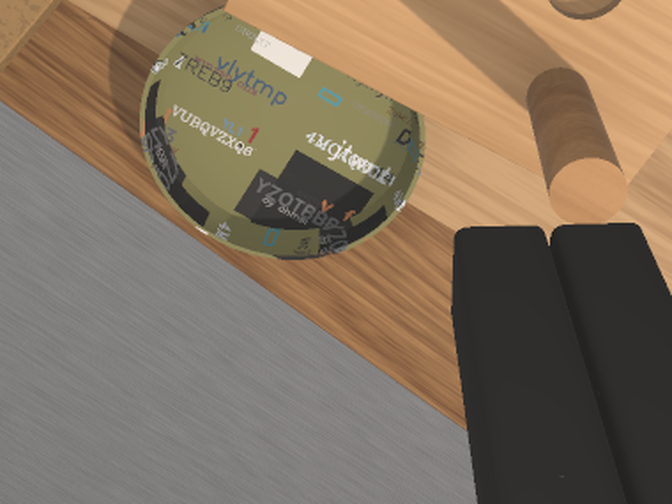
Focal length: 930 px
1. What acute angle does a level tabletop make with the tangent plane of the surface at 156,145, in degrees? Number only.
76
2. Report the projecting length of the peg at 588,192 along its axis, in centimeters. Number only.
5.6
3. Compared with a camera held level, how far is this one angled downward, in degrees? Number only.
57
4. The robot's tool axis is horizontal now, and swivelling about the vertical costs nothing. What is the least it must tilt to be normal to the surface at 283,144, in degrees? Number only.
90
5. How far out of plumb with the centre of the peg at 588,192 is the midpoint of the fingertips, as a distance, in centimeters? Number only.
4.8
